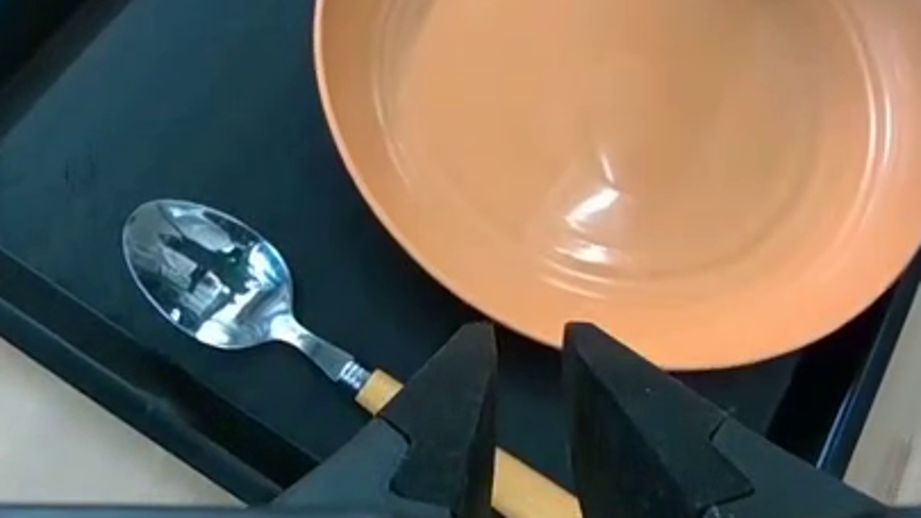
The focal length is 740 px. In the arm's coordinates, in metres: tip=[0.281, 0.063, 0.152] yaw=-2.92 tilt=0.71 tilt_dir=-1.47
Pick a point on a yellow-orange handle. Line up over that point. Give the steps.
Yellow-orange handle: at (533, 500)
Where the gripper would land: (450, 443)
Gap right in the image: about 0.028 m
Gap up in the image: about -0.019 m
Image right, in the arm's axes = (cos(yaw), sin(yaw)) = (cos(-2.92), sin(-2.92)) = (-0.976, -0.220)
Image up, in the arm's axes = (-sin(yaw), cos(yaw)) = (0.220, -0.976)
Move = gap right * image right + gap up * image up = 0.028 * (-0.976, -0.220) + (-0.019) * (0.220, -0.976) = (-0.032, 0.012) m
New position = tip + move = (0.281, 0.063) + (-0.032, 0.012) = (0.249, 0.075) m
Length of the move = sqrt((-0.032)^2 + 0.012^2) = 0.034 m
Lined up to begin with (within 0.02 m)? 0.034 >= 0.02, so no
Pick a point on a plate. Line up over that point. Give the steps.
Plate: at (633, 73)
Where the gripper would land: (450, 443)
Gap right in the image: about 0.073 m
Gap up in the image: about 0.148 m
Image right, in the arm's axes = (cos(yaw), sin(yaw)) = (cos(-2.92), sin(-2.92)) = (-0.976, -0.220)
Image up, in the arm's axes = (-sin(yaw), cos(yaw)) = (0.220, -0.976)
Move = gap right * image right + gap up * image up = 0.073 * (-0.976, -0.220) + 0.148 * (0.220, -0.976) = (-0.039, -0.161) m
New position = tip + move = (0.281, 0.063) + (-0.039, -0.161) = (0.242, -0.098) m
Length of the move = sqrt((-0.039)^2 + (-0.161)^2) = 0.166 m
Lined up to begin with (within 0.02 m)? 0.166 >= 0.02, so no
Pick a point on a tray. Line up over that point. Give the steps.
Tray: at (108, 89)
Where the gripper would land: (450, 443)
Gap right in the image: about -0.136 m
Gap up in the image: about 0.131 m
Image right, in the arm's axes = (cos(yaw), sin(yaw)) = (cos(-2.92), sin(-2.92)) = (-0.976, -0.220)
Image up, in the arm's axes = (-sin(yaw), cos(yaw)) = (0.220, -0.976)
Move = gap right * image right + gap up * image up = -0.136 * (-0.976, -0.220) + 0.131 * (0.220, -0.976) = (0.162, -0.098) m
New position = tip + move = (0.281, 0.063) + (0.162, -0.098) = (0.443, -0.035) m
Length of the move = sqrt(0.162^2 + (-0.098)^2) = 0.189 m
Lined up to begin with (within 0.02 m)? 0.189 >= 0.02, so no
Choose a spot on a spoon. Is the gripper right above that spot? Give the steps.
Spoon: at (214, 278)
Where the gripper would land: (450, 443)
Gap right in the image: about -0.083 m
Gap up in the image: about 0.053 m
Image right, in the arm's axes = (cos(yaw), sin(yaw)) = (cos(-2.92), sin(-2.92)) = (-0.976, -0.220)
Image up, in the arm's axes = (-sin(yaw), cos(yaw)) = (0.220, -0.976)
Move = gap right * image right + gap up * image up = -0.083 * (-0.976, -0.220) + 0.053 * (0.220, -0.976) = (0.093, -0.033) m
New position = tip + move = (0.281, 0.063) + (0.093, -0.033) = (0.374, 0.030) m
Length of the move = sqrt(0.093^2 + (-0.033)^2) = 0.099 m
Lined up (within 0.02 m)? 0.099 >= 0.02, so no
